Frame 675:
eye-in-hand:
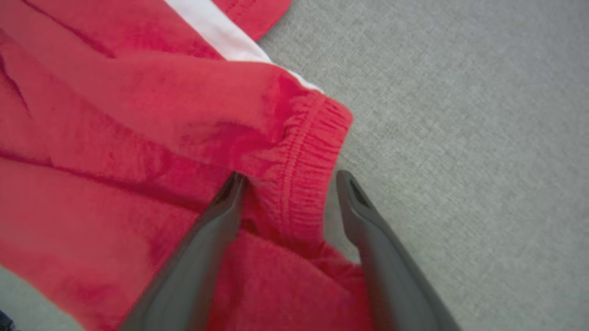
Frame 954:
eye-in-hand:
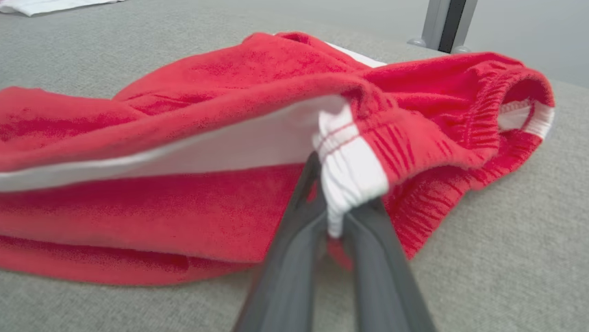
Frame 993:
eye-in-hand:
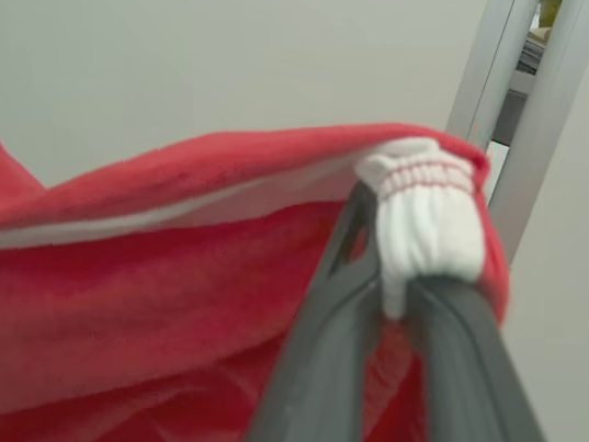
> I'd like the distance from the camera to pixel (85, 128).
0.535 meters
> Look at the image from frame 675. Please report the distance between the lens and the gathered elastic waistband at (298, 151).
0.087 meters
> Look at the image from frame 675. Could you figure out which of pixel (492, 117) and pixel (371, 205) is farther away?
pixel (492, 117)
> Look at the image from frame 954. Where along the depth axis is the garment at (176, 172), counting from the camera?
0.142 meters
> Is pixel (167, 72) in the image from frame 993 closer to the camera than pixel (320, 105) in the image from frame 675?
nope
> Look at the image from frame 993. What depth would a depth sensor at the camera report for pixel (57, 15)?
0.533 meters
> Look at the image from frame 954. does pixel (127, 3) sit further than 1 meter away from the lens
nope
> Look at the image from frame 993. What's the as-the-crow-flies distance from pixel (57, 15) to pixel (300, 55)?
0.248 meters
